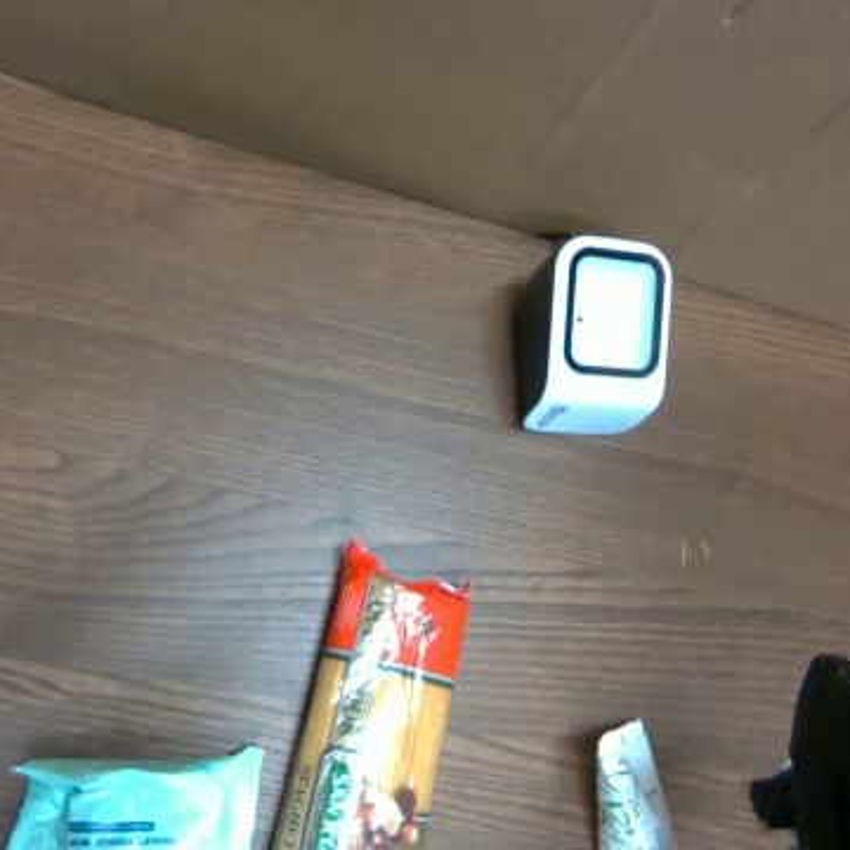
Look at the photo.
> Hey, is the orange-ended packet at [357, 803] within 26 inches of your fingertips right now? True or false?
True
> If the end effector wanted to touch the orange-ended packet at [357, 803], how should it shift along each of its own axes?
Left: 0.5 inches, down: 12.0 inches, forward: 8.7 inches
